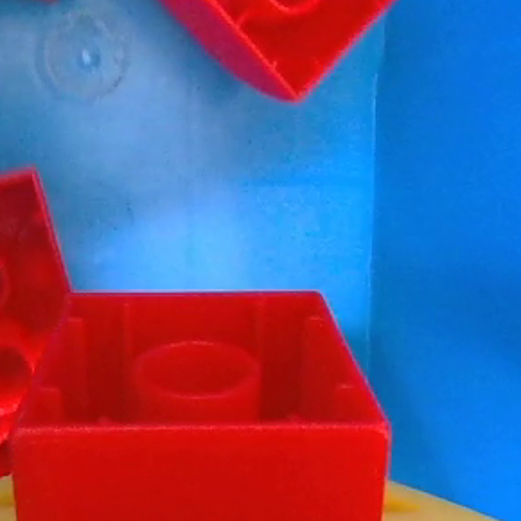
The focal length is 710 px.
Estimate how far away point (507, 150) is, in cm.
11.6
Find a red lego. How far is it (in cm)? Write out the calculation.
Position in the image: (202, 439)
Opposite edges: (15, 485), (383, 485)
Size in the image = 383 - 15 = 368 px
Actual size ~ 2.9 cm
Depth = focal length * actual size / size in the image = 710 * 2.9 / 368 = 5.6 cm
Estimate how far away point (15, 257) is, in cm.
11.5
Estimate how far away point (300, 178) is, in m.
0.149
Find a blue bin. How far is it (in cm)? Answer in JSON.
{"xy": [509, 191], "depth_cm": 11.6}
